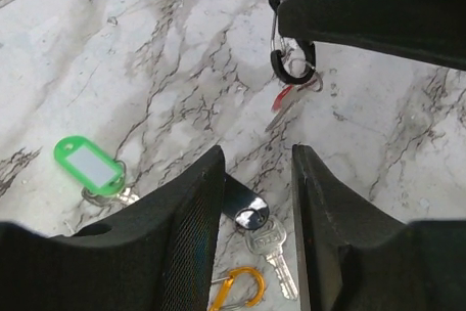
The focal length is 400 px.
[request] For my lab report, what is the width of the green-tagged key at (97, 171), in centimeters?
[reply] Close to 2.3cm.
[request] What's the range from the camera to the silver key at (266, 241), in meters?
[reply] About 0.252m.
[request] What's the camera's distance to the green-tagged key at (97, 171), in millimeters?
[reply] That's 244mm.
